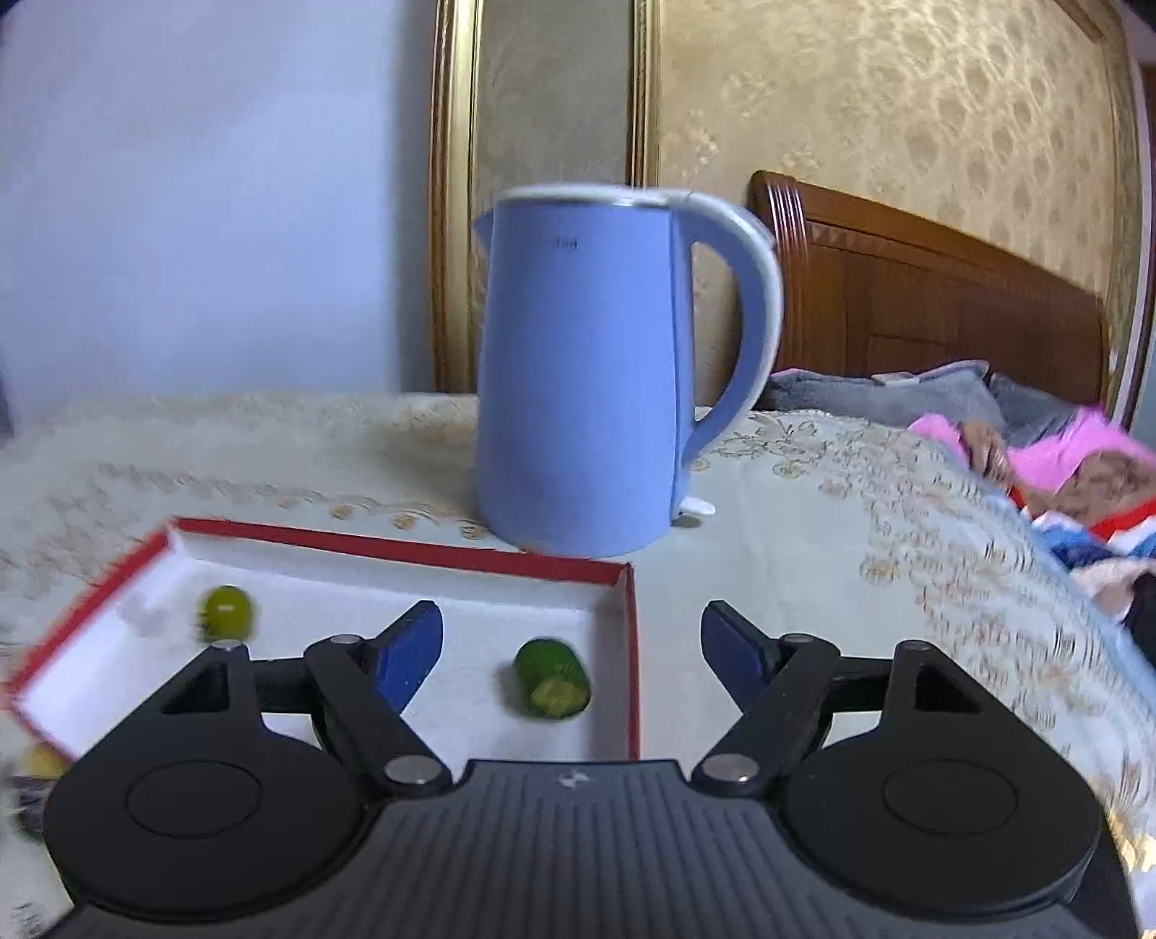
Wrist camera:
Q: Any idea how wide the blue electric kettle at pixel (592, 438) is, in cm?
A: 18.8cm.
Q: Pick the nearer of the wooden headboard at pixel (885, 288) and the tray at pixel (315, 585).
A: The tray.
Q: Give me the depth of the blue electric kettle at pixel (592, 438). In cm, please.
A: 32.7cm.
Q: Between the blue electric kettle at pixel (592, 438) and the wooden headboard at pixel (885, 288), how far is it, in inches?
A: 41.8in.
